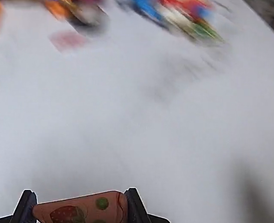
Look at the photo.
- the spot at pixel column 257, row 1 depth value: 1491 mm
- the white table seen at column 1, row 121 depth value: 240 mm
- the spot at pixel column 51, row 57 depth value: 312 mm
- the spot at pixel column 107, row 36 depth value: 366 mm
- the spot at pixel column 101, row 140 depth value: 260 mm
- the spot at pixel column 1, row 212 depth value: 188 mm
